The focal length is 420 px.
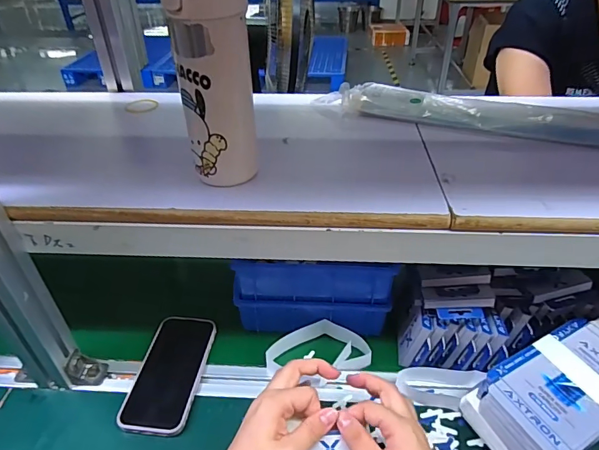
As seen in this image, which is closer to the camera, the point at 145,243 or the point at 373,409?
the point at 373,409

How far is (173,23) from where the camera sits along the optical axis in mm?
330

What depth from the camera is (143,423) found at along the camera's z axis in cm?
45.8

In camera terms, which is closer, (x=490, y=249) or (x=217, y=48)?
(x=217, y=48)

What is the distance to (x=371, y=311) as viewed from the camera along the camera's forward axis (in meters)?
0.52

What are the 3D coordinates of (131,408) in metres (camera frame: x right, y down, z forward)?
(-0.186, 0.202, 0.468)

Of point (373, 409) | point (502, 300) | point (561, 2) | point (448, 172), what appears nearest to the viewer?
point (373, 409)

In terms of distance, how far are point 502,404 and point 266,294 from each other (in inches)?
10.77

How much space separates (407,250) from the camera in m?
0.49

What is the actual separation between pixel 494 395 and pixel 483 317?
0.09 metres

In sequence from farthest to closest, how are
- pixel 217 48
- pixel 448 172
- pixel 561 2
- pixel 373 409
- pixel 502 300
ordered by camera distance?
pixel 561 2 → pixel 502 300 → pixel 448 172 → pixel 373 409 → pixel 217 48

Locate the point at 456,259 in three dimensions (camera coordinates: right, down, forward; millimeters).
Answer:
(176, 38, 469)

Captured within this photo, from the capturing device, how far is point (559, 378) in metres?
0.42

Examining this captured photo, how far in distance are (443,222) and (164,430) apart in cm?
36.2

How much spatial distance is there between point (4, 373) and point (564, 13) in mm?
1112

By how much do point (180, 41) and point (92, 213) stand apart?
0.571ft

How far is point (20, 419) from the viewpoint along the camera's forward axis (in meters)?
0.47

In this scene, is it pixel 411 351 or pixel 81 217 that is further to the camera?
pixel 411 351

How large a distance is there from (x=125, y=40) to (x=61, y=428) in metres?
0.50

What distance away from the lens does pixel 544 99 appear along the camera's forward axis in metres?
0.58

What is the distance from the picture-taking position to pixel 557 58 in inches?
33.04

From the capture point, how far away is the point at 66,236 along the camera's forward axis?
0.41 metres

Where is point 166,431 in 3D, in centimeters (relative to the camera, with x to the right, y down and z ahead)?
(-14.2, 22.1, 45.2)
